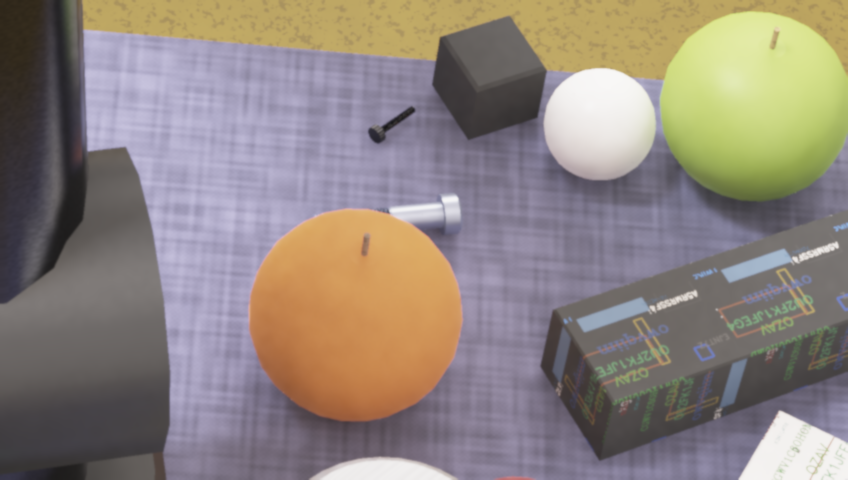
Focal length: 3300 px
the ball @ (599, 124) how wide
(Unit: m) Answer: approx. 0.04 meters
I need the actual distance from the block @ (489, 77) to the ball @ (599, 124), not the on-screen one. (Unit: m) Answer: approx. 0.05 meters
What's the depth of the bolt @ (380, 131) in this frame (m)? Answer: approx. 1.26 meters
